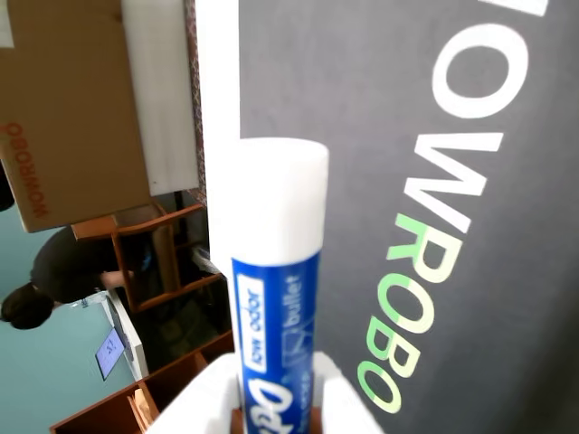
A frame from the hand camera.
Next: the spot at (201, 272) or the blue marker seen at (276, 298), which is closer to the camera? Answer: The blue marker seen at (276, 298)
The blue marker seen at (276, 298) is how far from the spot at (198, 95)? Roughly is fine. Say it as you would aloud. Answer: Sixty-five centimetres
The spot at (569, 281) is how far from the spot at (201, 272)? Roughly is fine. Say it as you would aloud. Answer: One hundred eighty-eight centimetres
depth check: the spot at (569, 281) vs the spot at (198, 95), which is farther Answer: The spot at (198, 95)
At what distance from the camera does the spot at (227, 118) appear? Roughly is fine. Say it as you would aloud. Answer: Thirty-one centimetres
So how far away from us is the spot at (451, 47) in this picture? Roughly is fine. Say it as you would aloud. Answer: Fifteen centimetres
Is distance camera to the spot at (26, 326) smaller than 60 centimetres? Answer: No
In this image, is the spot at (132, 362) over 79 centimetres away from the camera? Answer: Yes
